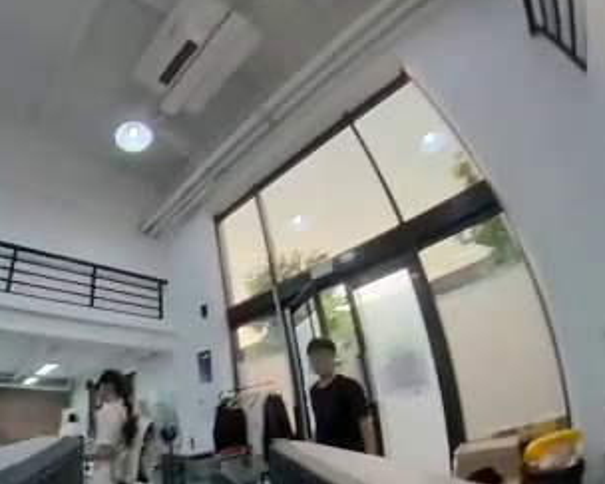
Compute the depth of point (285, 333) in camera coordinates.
3.9 meters
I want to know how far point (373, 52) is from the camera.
3.8 meters
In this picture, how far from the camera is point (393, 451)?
2.7 meters
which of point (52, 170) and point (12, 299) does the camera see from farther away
Point (52, 170)
